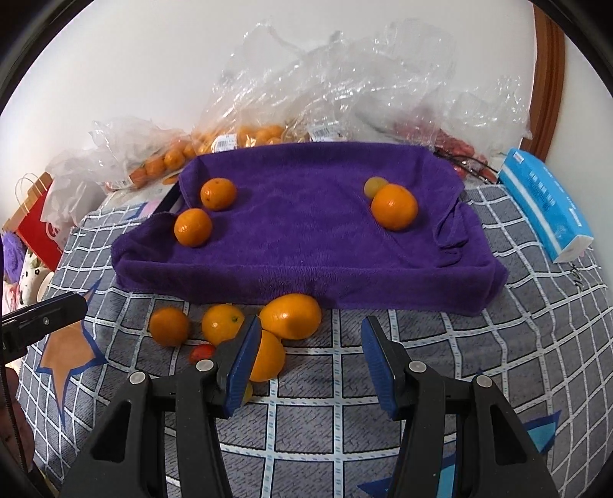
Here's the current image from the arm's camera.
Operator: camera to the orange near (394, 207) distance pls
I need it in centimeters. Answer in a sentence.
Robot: From where the picture was taken, the orange near (394, 207) is about 19.1 cm away.
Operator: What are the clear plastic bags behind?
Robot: The clear plastic bags are behind the purple cloth-covered object.
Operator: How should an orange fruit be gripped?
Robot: Gently around its sides, without squeezing hard.
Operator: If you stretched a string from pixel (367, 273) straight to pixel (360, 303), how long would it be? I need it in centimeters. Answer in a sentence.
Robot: distance from pixel (367, 273) to pixel (360, 303) is roughly 2.9 cm
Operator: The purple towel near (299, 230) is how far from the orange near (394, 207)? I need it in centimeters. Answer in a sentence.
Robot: A straight line from the orange near (394, 207) to the purple towel near (299, 230) would be 9.1 cm long.
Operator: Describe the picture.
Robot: A two-fingered gripper reaches over a table with a grey patterned cloth, where orange fruits lie on and in front of a purple towel, with plastic bags of fruit behind.
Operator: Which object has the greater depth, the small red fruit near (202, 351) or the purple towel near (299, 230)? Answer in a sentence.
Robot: Between the small red fruit near (202, 351) and the purple towel near (299, 230), the greater distance from the camera belongs to the purple towel.
